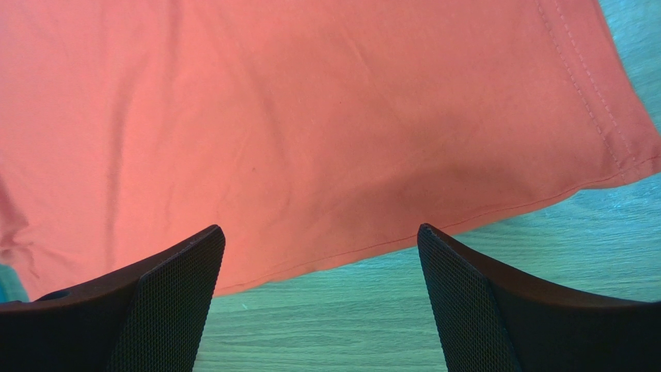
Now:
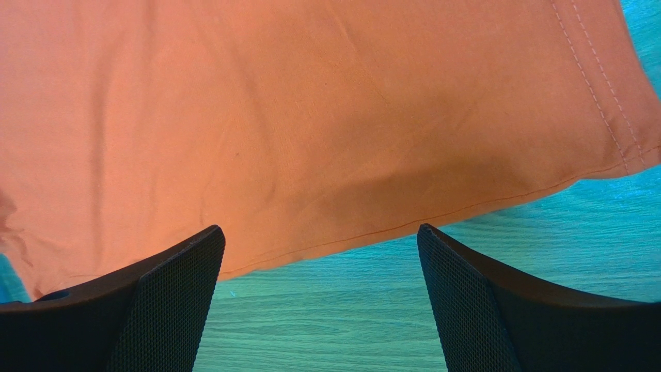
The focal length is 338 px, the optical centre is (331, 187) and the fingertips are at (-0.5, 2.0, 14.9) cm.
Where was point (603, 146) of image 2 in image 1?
[600, 158]
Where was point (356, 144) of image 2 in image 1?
[369, 159]
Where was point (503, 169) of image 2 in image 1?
[508, 180]
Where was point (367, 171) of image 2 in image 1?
[380, 183]
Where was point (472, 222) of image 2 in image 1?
[481, 232]
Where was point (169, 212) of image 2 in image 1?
[184, 226]
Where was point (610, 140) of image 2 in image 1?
[607, 152]
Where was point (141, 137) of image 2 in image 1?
[159, 154]
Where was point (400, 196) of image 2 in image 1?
[411, 207]
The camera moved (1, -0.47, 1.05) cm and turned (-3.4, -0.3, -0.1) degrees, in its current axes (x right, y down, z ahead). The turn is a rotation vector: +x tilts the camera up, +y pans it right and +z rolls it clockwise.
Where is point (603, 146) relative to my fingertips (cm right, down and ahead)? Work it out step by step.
In image 1: (600, 158)
Lens distortion: small
With the camera's turn undone = (600, 158) rotated by (3.4, 0.3, 0.1) degrees = (605, 138)
Shift in y = 138 - 146 = -8 px, too small to triangulate
Depth: about 14.6 cm
Right of the camera: about 11.9 cm
Down from the camera: about -1.8 cm
Offset = (right, down, depth) - fingertips = (11.9, -1.8, 14.6) - (-0.5, 2.0, 14.9) = (12.4, -3.8, -0.3) cm
Between the fingers? no
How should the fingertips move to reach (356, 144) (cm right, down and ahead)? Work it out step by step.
In image 1: (369, 159)
Lens distortion: small
With the camera's turn undone = (369, 159) rotated by (3.4, 0.3, 0.1) degrees = (371, 139)
Shift in x = 371 - 356 = 15 px
Pixels from centre = 371 - 331 = 40 px
Depth = (focal length * move right - pixels from centre * move ahead) / shift = (338 * 1 - 40 * 1.05) / 15 = (338 - 42) / 15 = 296 / 15 = 19.7 cm
Right of the camera = (x - centre x) * depth / focal length = (356 - 331) * 19.7 / 338 = 1.5 cm
Down from the camera = (y - centre y) * depth / focal length = (144 - 187) * 19.7 / 338 = -2.5 cm
Offset = (right, down, depth) - fingertips = (1.5, -2.5, 19.7) - (-0.5, 2.0, 14.9) = (2.0, -4.5, 4.8) cm
Between the fingers? no
